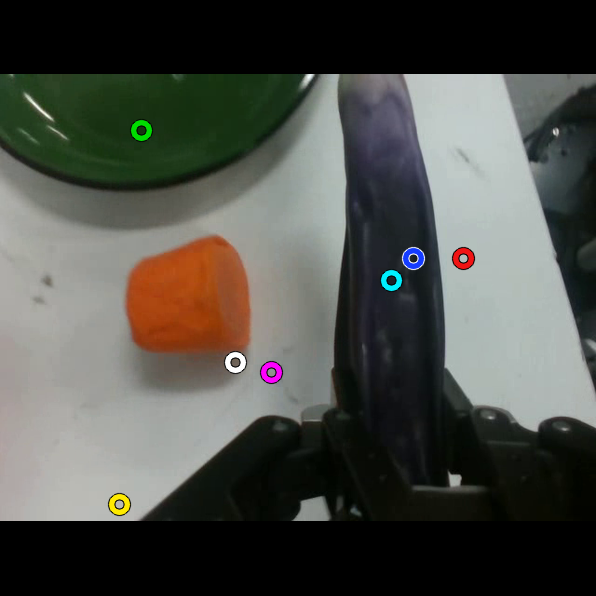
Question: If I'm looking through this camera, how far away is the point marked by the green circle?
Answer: About 12.6 inches.

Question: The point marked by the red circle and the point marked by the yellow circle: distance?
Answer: About 8.7 inches.

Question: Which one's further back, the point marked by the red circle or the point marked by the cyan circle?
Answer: The point marked by the red circle.

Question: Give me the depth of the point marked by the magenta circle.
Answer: About 11.7 inches.

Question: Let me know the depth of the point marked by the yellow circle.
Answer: About 11.5 inches.

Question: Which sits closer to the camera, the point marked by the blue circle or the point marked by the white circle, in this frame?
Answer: The point marked by the blue circle.

